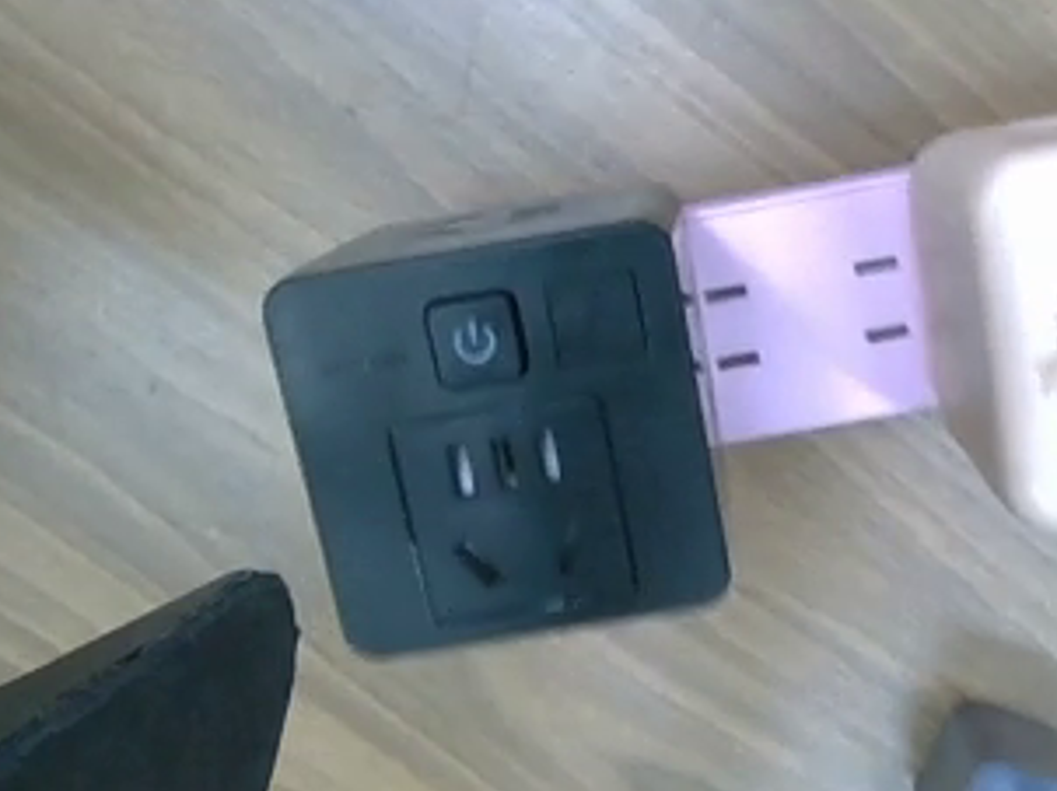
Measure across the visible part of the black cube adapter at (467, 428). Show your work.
Real size ≈ 5.7 cm
Endpoints: (300, 454), (698, 394)
Size in pixels = √((698 − 300)² + (454 − 394)²) = 402 px
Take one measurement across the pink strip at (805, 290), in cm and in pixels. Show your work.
Real size ≈ 4.4 cm
Endpoints: (789, 191), (829, 426)
Size in pixels = √((829 − 789)² + (426 − 191)²) = 238 px
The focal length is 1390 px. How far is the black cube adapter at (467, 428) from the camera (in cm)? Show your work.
Depth = focal length × real size ÷ size in pixels = 1390 × 5.7 ÷ 402 = 19.7 cm
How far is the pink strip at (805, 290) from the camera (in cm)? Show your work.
Depth = focal length × real size ÷ size in pixels = 1390 × 4.4 ÷ 238 = 25.7 cm
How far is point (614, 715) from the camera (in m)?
0.298
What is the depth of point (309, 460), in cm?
19.6
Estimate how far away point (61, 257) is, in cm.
27.9
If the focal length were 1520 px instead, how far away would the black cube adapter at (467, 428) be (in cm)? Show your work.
Depth = focal length × real size ÷ size in pixels = 1520 × 5.7 ÷ 402 = 21.6 cm
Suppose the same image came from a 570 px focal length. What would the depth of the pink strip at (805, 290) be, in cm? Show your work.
Depth = focal length × real size ÷ size in pixels = 570 × 4.4 ÷ 238 = 10.5 cm
